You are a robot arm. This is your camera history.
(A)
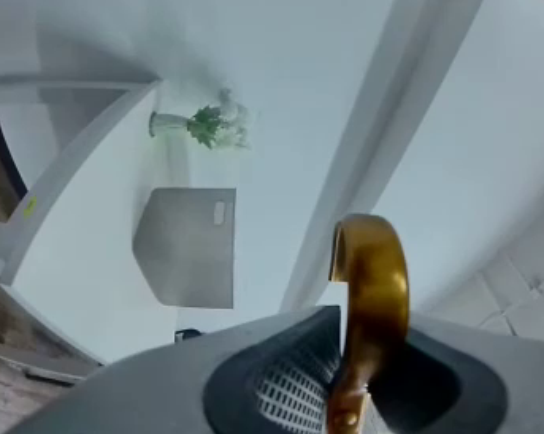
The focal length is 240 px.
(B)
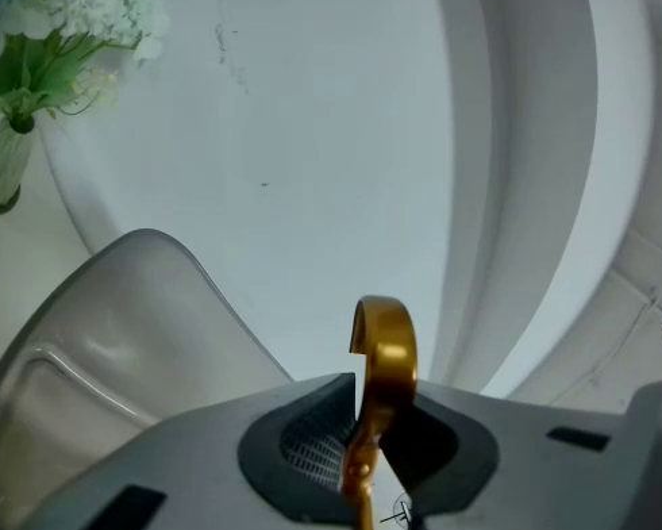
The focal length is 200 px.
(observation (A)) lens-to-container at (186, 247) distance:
589 millimetres.
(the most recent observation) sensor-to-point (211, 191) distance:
234 millimetres.
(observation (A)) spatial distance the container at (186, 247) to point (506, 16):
1025 millimetres.
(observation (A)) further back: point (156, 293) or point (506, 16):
Point (156, 293).
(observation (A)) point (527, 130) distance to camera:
555 millimetres.
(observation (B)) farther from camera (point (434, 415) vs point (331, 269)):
Point (331, 269).
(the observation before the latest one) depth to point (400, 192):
776 millimetres.
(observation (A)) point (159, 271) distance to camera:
620 millimetres.
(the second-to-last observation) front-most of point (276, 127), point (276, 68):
Point (276, 68).
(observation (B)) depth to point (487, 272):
451 millimetres.
